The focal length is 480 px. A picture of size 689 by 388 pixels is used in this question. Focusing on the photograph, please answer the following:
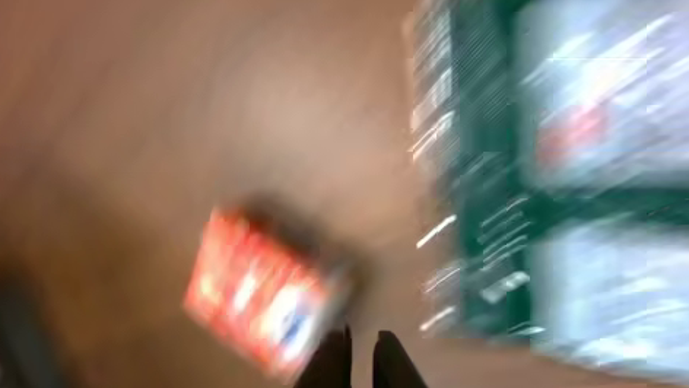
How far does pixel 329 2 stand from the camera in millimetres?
197

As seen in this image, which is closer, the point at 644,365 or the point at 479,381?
the point at 644,365

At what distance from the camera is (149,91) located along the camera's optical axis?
26.8cm

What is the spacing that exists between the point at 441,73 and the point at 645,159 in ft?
0.250

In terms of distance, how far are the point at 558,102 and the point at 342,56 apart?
0.089 metres

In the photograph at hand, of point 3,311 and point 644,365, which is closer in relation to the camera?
point 644,365

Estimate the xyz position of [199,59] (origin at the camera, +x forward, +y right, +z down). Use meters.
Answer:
(0.243, -0.074, -0.069)

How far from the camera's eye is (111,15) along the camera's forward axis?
270 mm

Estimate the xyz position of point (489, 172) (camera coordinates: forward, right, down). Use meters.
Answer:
(0.178, 0.055, -0.008)

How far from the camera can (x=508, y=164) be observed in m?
0.173

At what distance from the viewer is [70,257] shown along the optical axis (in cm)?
35.8

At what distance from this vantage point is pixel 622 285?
0.535 feet

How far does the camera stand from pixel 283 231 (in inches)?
9.24

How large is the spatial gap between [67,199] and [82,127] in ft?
0.201

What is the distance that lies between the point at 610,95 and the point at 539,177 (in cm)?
3.6

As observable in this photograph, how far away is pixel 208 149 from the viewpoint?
0.836 feet

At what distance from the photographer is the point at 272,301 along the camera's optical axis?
219 millimetres

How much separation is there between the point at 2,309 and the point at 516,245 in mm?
412

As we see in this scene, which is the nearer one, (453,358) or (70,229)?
(453,358)

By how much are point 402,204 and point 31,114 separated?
0.289 metres

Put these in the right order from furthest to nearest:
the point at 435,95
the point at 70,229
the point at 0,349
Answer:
the point at 0,349
the point at 70,229
the point at 435,95

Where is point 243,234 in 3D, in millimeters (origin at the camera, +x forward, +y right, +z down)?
(224, -47, 19)

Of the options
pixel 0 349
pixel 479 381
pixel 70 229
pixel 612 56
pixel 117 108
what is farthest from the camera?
pixel 0 349
